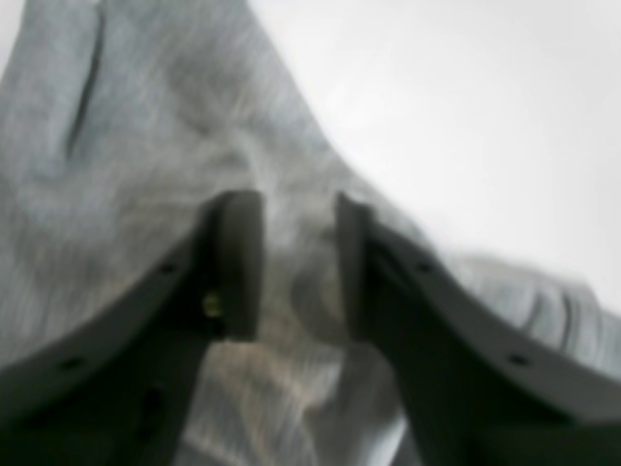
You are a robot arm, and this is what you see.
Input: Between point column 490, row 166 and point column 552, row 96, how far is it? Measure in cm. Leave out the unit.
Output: 4.5
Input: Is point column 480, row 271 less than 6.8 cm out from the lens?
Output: No.
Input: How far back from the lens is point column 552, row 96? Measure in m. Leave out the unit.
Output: 0.170
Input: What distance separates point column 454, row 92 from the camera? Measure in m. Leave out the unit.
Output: 0.172
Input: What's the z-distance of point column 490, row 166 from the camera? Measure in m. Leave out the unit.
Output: 0.168
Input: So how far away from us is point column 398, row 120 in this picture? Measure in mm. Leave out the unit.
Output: 173
